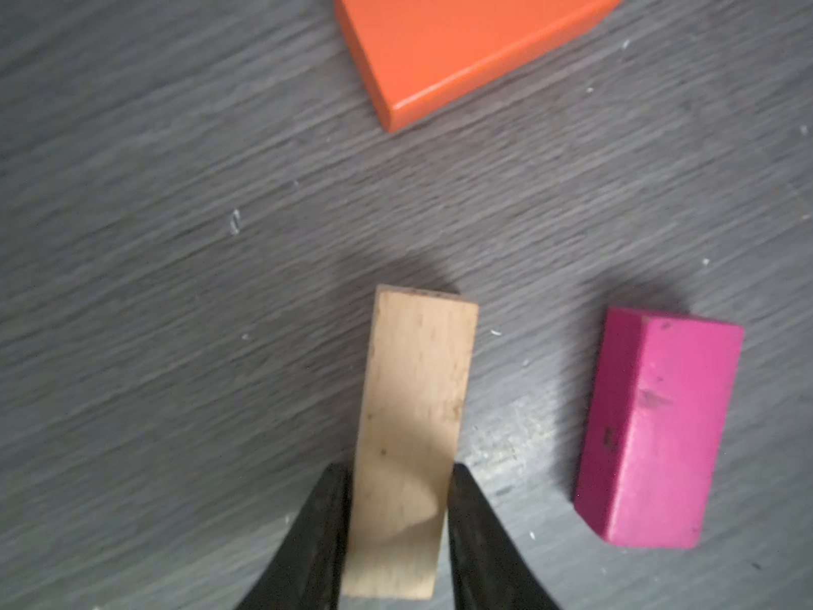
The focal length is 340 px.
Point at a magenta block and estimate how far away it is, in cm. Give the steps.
Location: (658, 427)
Edge pixels: (632, 547), (677, 315)
Span in the image = sqrt((677 - 632)^2 + (547 - 315)^2) = 236 px
True span ≈ 6.0 cm
Distance from the camera = focal length * true span / span in the image = 340 * 6.0 / 236 = 8.6 cm
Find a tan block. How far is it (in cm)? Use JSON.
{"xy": [414, 401], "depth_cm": 8.0}
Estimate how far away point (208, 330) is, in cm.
9.0
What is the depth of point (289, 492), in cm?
9.7
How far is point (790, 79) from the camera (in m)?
0.096
